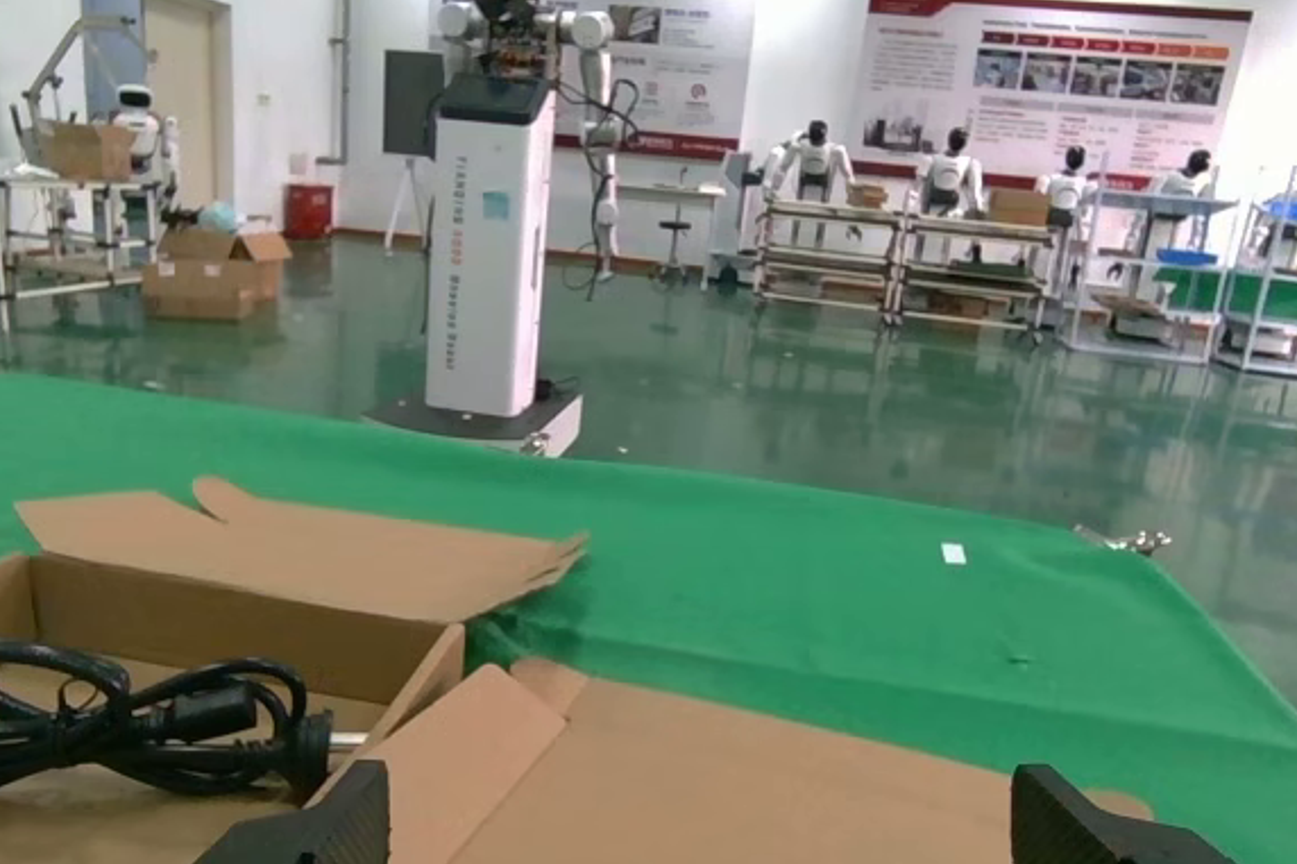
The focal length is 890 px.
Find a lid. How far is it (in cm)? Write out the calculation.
Pixel: (418, 570)
Opposite edges: (19, 503), (548, 586)
Size in pixels = sqrt((548 - 19)^2 + (586 - 503)^2) = 535 px
Physical size: about 33.6 cm
Distance from the camera = focal length * physical size / size in pixels = 890 * 33.6 / 535 = 55.9 cm
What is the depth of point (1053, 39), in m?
5.969
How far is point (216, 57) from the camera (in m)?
6.188
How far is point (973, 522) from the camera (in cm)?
75.9
